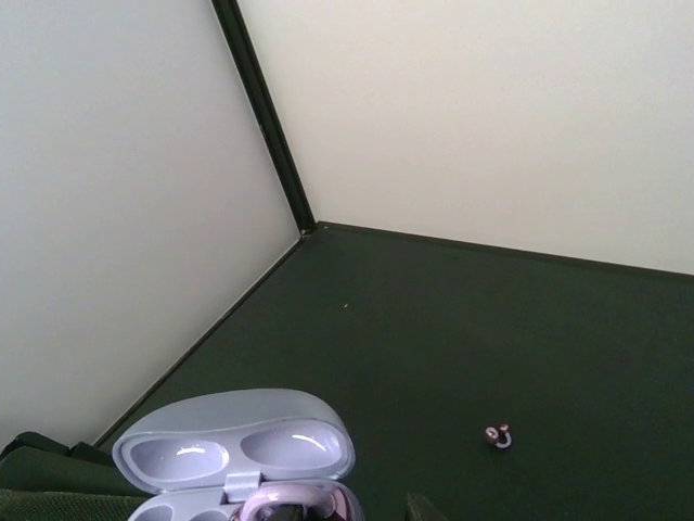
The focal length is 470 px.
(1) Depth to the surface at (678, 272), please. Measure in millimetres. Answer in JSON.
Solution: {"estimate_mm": 623}
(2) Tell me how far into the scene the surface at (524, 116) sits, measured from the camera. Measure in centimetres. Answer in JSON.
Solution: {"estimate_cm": 60.6}
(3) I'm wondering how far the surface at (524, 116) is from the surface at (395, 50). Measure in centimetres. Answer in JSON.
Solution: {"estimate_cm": 19.7}
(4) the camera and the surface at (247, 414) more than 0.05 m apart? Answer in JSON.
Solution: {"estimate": true}
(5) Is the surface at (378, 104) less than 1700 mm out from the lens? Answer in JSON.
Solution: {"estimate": true}
